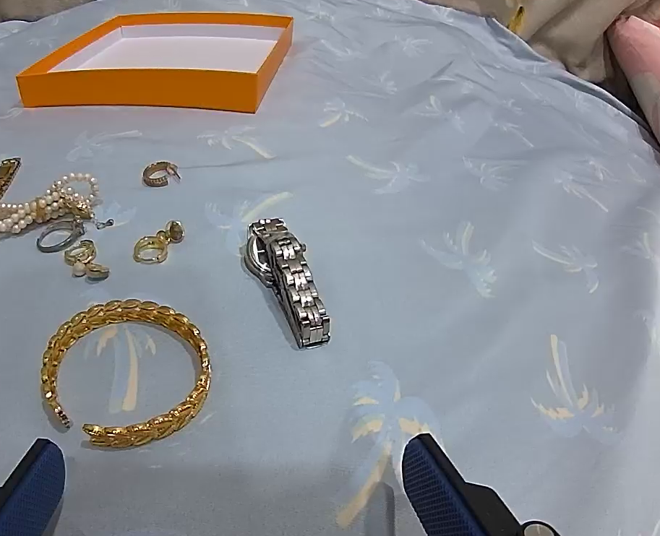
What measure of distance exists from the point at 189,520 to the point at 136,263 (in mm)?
112

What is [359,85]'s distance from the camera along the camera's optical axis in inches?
15.24

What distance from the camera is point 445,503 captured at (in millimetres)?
88

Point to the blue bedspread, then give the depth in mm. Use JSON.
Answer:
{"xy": [484, 184], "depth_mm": 280}

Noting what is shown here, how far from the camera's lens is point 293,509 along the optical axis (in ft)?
0.37

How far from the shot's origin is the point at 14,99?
0.31 meters

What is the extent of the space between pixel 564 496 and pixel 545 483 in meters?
0.01

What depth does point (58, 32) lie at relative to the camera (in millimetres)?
436

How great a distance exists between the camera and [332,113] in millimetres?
328

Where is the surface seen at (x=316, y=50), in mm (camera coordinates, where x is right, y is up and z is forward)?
(-5, 233, 440)

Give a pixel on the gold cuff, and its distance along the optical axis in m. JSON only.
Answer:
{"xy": [128, 373], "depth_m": 0.137}

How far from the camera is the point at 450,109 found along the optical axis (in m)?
0.36

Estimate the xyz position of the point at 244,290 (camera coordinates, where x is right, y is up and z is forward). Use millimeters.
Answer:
(-34, -9, 175)

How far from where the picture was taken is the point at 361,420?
0.14 meters

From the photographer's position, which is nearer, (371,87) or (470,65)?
(371,87)

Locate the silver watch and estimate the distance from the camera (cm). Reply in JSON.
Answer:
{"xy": [293, 285], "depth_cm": 16.2}

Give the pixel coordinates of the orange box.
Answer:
(160, 69)

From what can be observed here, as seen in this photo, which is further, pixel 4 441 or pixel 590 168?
pixel 590 168

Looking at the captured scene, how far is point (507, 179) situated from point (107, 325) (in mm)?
267

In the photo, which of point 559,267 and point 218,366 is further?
point 559,267

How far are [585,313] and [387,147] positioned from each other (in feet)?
0.54
